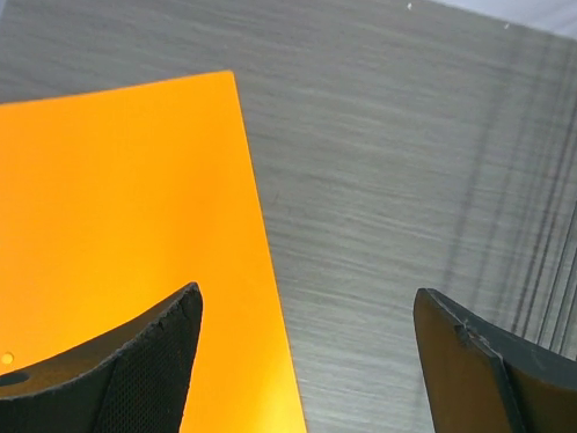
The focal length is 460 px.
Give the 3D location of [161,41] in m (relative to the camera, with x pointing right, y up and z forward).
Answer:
(-0.109, 0.152, 0.411)

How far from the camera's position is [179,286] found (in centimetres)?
36.9

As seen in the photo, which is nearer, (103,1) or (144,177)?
(144,177)

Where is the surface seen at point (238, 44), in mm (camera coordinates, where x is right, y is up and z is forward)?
(-43, 150, 410)

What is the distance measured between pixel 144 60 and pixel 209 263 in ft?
0.610

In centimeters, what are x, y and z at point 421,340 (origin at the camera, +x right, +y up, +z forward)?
(4.2, -3.9, 13.9)

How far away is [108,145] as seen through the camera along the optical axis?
15.35 inches

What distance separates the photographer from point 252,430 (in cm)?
34.9

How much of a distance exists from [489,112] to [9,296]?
42.5cm

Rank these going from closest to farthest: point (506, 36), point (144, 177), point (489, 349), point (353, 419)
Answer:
point (489, 349), point (353, 419), point (144, 177), point (506, 36)

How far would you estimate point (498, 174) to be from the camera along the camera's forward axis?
0.388 metres

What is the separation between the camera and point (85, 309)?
0.364 m

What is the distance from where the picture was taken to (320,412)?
35.6 centimetres

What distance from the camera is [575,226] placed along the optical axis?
38.0cm

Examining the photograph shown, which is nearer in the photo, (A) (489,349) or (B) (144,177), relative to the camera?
(A) (489,349)

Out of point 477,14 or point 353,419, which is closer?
point 353,419

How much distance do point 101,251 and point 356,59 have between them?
0.886 ft

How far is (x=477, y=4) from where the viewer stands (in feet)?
1.326

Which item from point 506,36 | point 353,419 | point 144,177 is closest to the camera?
point 353,419

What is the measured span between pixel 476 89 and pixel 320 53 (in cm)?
14.3

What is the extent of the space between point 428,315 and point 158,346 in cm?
7.5

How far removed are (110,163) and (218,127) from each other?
93mm

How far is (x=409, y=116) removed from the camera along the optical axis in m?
0.397
